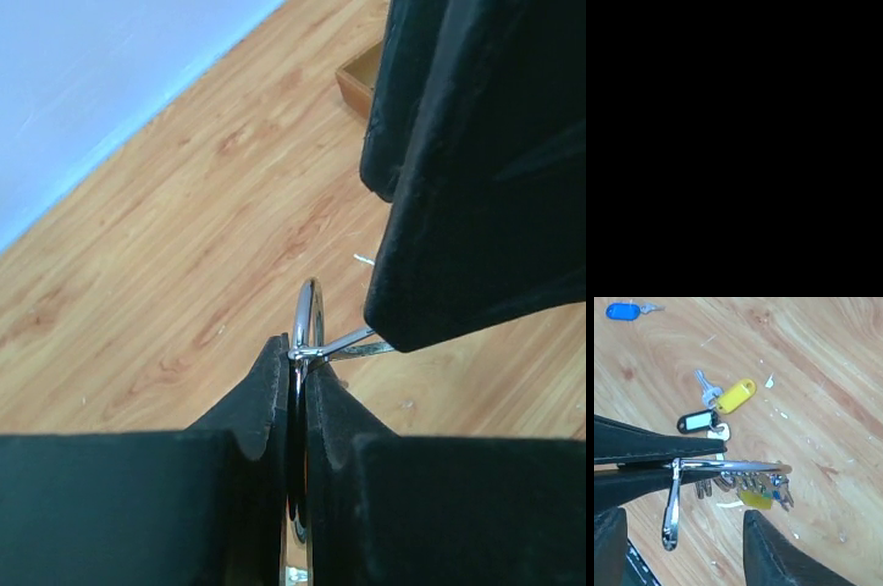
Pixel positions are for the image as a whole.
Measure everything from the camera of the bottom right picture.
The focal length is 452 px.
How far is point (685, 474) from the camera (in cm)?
18.6
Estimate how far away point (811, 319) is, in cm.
49.4
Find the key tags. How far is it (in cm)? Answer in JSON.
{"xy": [735, 395], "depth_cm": 49.2}
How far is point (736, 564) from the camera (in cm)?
44.6
